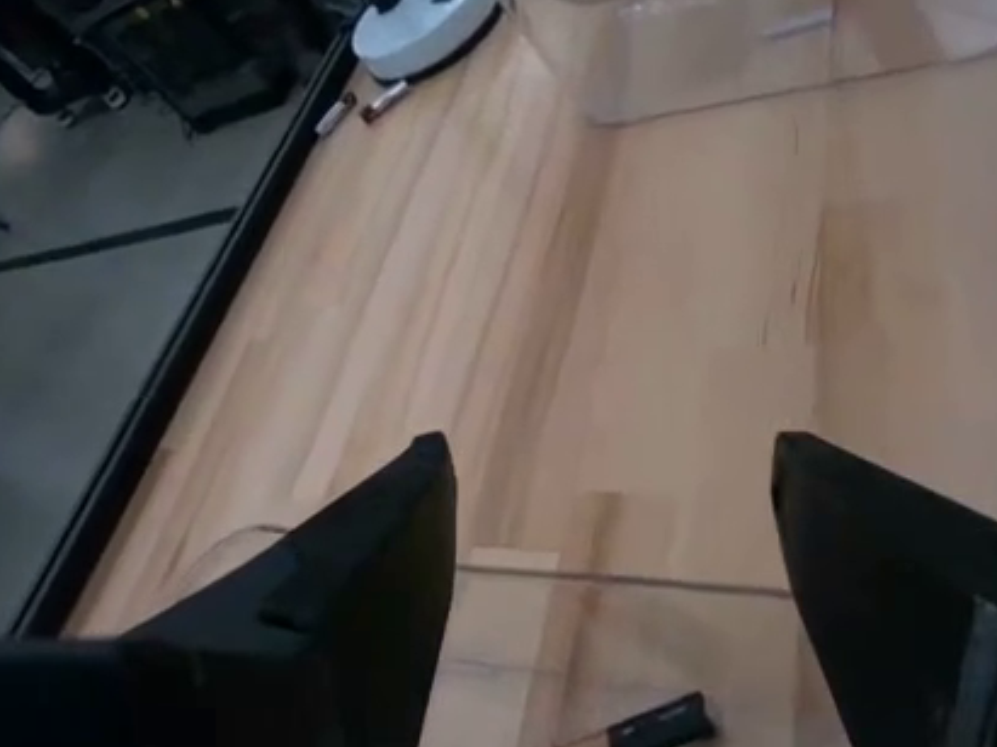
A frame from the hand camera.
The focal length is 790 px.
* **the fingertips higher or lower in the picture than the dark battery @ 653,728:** higher
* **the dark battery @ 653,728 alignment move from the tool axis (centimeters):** 2.8 right / 14.4 down
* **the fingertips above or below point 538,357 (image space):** below
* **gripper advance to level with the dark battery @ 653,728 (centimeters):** 9.3
